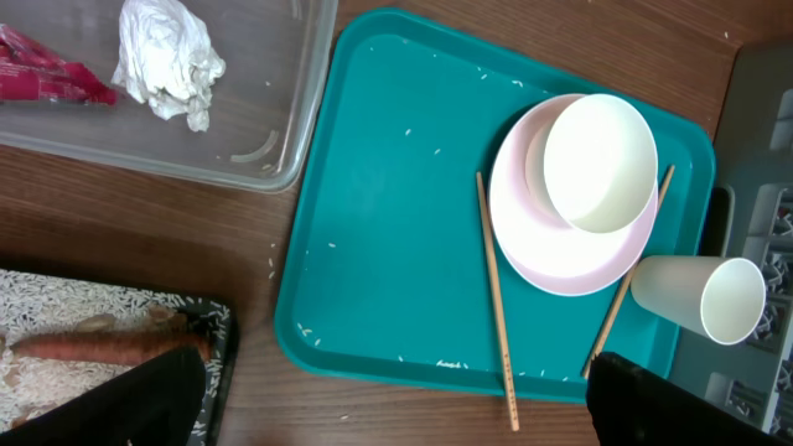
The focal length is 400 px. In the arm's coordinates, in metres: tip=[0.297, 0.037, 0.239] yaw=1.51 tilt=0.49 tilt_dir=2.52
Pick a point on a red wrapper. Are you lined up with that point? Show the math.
Red wrapper: pixel (40, 78)
Going straight down, the gripper lands at: (314, 250)
Gap right in the picture ≈ -0.172 m
Gap up in the picture ≈ 0.114 m
Picture right, in the arm's axes = (cos(yaw), sin(yaw)) = (cos(1.51), sin(1.51)) = (0.061, 0.998)
Picture up, in the arm's axes = (-sin(yaw), cos(yaw)) = (-0.998, 0.061)
Move = gap right × picture right + gap up × picture up = -0.172 × (0.061, 0.998) + 0.114 × (-0.998, 0.061) = (-0.124, -0.165) m
Target = tip + move = (0.297, 0.037) + (-0.124, -0.165) = (0.173, -0.128) m
Length of the move = √((-0.124)² + (-0.165)²) = 0.206 m
Lined up (within 0.02 m)? 0.206 ≥ 0.02, so no
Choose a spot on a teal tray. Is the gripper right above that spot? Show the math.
Teal tray: pixel (384, 311)
Going straight down, the gripper lands at: (314, 250)
Gap right in the picture ≈ 0.059 m
Gap up in the picture ≈ -0.054 m
Picture right, in the arm's axes = (cos(yaw), sin(yaw)) = (cos(1.51), sin(1.51)) = (0.061, 0.998)
Picture up, in the arm's axes = (-sin(yaw), cos(yaw)) = (-0.998, 0.061)
Move = gap right × picture right + gap up × picture up = 0.059 × (0.061, 0.998) + (-0.054) × (-0.998, 0.061) = (0.057, 0.056) m
Target = tip + move = (0.297, 0.037) + (0.057, 0.056) = (0.354, 0.093) m
Length of the move = √(0.057² + 0.056²) = 0.080 m
Lined up (within 0.02 m)? 0.080 ≥ 0.02, so no
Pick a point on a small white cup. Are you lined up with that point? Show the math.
Small white cup: pixel (703, 291)
Going straight down, the gripper lands at: (314, 250)
Gap right in the picture ≈ 0.316 m
Gap up in the picture ≈ -0.032 m
Picture right, in the arm's axes = (cos(yaw), sin(yaw)) = (cos(1.51), sin(1.51)) = (0.061, 0.998)
Picture up, in the arm's axes = (-sin(yaw), cos(yaw)) = (-0.998, 0.061)
Move = gap right × picture right + gap up × picture up = 0.316 × (0.061, 0.998) + (-0.032) × (-0.998, 0.061) = (0.051, 0.313) m
Target = tip + move = (0.297, 0.037) + (0.051, 0.313) = (0.348, 0.350) m
Length of the move = √(0.051² + 0.313²) = 0.317 m
Lined up (within 0.02 m)? 0.317 ≥ 0.02, so no
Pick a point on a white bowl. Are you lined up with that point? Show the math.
White bowl: pixel (592, 187)
Going straight down, the gripper lands at: (314, 250)
Gap right in the picture ≈ 0.263 m
Gap up in the picture ≈ 0.057 m
Picture right, in the arm's axes = (cos(yaw), sin(yaw)) = (cos(1.51), sin(1.51)) = (0.061, 0.998)
Picture up, in the arm's axes = (-sin(yaw), cos(yaw)) = (-0.998, 0.061)
Move = gap right × picture right + gap up × picture up = 0.263 × (0.061, 0.998) + 0.057 × (-0.998, 0.061) = (-0.041, 0.266) m
Target = tip + move = (0.297, 0.037) + (-0.041, 0.266) = (0.256, 0.303) m
Length of the move = √((-0.041)² + 0.266²) = 0.269 m
Lined up (within 0.02 m)? 0.269 ≥ 0.02, so no
